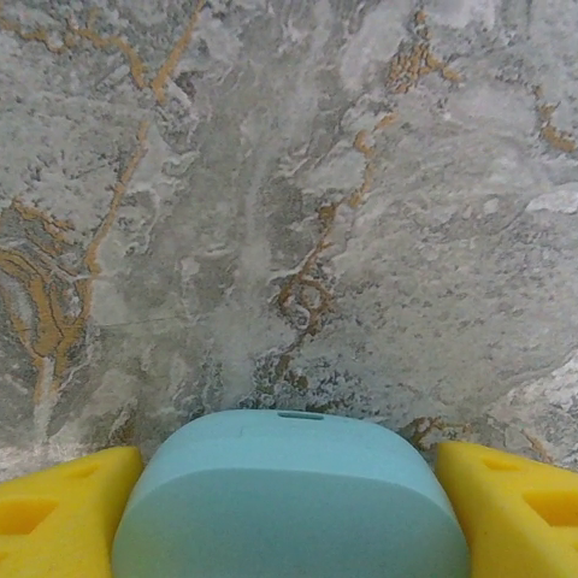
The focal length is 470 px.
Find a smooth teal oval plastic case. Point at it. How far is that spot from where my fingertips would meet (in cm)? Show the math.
Where the fingertips would meet: pixel (289, 467), depth ≈ 9.3 cm
Smooth teal oval plastic case: pixel (252, 493), depth ≈ 7.1 cm
Ahead = object depth - fingertip depth = 7.1 - 9.3 = -2.2 cm
Right of the fingertips ≈ -0.6 cm
Down from the fingertips ≈ -0.5 cm
Distance = √(ahead² + right² + down²) = √((-2.2)² + (-0.6)² + (-0.5)²) = 2.3 cm
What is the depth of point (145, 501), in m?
0.07
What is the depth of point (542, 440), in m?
0.10
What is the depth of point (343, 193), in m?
0.09
